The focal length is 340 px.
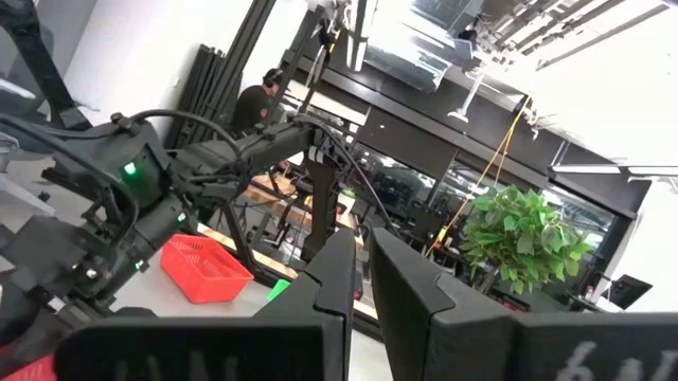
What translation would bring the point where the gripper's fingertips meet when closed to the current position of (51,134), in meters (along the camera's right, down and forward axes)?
(-0.230, -0.060, 0.155)

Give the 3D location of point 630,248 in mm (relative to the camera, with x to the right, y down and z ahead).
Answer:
(3582, 728, 4197)

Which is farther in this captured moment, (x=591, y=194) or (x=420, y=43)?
(x=591, y=194)

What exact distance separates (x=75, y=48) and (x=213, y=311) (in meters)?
3.23

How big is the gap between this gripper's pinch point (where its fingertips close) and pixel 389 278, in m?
0.03

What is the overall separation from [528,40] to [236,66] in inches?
135.74

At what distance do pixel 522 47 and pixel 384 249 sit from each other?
13.159ft

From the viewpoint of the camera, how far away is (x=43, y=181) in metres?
2.53

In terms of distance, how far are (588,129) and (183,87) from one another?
4652mm

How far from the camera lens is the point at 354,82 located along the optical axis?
15.888ft

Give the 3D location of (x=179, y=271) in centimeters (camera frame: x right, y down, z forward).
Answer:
(-26.6, 14.0, 58.5)

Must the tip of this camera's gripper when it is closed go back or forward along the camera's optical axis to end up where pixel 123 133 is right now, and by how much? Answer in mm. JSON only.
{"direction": "forward", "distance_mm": 189}

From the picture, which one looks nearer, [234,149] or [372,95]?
[234,149]

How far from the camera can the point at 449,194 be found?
4660 millimetres

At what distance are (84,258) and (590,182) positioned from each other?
5.39 metres

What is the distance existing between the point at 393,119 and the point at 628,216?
324.0 centimetres

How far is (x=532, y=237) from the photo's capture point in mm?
591

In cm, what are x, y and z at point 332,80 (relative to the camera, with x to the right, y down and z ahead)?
(-6.9, -151.5, 489.4)

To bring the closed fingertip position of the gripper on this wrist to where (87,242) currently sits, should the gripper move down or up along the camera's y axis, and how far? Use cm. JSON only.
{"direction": "down", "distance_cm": 2.7}

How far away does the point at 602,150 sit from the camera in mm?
4319

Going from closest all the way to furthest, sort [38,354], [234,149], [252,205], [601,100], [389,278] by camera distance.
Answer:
[389,278] < [38,354] < [234,149] < [252,205] < [601,100]

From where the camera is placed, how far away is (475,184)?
181.29 inches

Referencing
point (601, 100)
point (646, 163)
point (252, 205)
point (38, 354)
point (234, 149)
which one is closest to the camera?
point (38, 354)

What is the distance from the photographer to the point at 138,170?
1.000ft

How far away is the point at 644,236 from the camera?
13.484ft

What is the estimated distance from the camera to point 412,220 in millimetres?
4278

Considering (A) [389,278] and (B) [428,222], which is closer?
(A) [389,278]
